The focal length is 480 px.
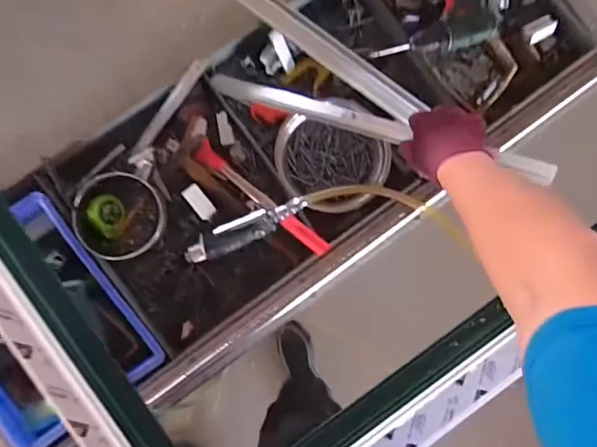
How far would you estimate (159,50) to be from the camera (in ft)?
5.059

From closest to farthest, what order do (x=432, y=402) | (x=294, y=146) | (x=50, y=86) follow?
(x=432, y=402)
(x=294, y=146)
(x=50, y=86)

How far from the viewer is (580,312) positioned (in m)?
0.299

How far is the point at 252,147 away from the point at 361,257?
1.070 feet

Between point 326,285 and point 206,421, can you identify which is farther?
point 206,421

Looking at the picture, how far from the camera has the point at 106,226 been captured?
839 millimetres

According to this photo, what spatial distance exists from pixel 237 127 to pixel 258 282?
0.974 ft

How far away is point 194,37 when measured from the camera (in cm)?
156.8

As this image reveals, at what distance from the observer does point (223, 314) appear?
0.879m

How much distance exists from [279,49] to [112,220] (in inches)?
17.25

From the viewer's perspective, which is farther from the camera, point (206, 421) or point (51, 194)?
point (206, 421)

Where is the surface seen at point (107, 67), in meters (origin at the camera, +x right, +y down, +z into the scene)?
(-0.592, -0.485, 1.474)

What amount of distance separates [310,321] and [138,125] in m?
0.762

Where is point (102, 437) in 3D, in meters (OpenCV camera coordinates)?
(-0.197, 0.216, 0.479)

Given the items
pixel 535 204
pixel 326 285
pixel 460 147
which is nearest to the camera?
pixel 535 204

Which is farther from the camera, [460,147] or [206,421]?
[206,421]

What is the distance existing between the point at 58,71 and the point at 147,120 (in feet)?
2.309

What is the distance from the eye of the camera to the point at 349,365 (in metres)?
1.320

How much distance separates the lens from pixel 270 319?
69.1cm

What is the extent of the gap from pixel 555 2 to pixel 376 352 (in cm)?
92.4

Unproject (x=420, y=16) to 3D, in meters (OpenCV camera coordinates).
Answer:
(0.237, -0.403, 0.924)

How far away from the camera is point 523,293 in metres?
0.375

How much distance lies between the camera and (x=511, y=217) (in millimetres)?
402
